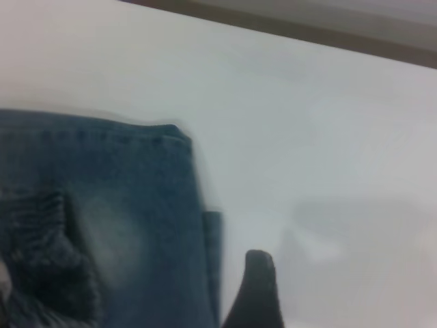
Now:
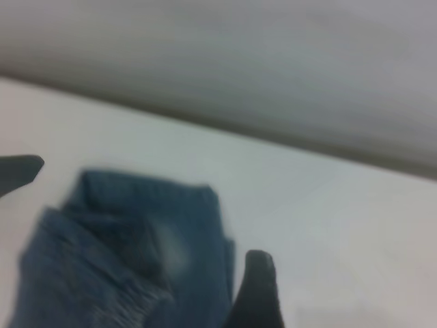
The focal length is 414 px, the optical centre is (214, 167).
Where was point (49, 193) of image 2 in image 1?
out of view
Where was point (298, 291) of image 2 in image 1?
[317, 287]
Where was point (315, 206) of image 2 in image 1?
[345, 155]
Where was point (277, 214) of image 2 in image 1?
[285, 168]
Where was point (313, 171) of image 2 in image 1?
[343, 97]
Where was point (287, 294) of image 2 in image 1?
[300, 292]
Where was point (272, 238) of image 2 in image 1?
[276, 205]
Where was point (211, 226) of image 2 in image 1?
[180, 190]
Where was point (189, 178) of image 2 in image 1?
[147, 113]
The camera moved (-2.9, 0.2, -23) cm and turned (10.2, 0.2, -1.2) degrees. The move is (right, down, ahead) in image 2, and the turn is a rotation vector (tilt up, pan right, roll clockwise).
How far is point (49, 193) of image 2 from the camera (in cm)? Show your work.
Match in image 1: out of view, so can't triangulate
Depth by eye: about 65.9 cm
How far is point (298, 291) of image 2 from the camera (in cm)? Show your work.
Match in image 1: (317, 287)
Lens distortion: small
With the camera's turn undone = (317, 287) rotated by (-10.2, -0.2, 1.2) degrees = (319, 374)
Disparity in y = 374 - 291 = 83 px
Pixels from centre = 374 - 167 = 207 px
Depth = (focal length * move down - pixels from centre * move ahead) / disparity = (414 * 0.2 - 207 * (-23)) / 83 = (82.8 - (-4761)) / 83 = 4843.8 / 83 = 58.4 cm
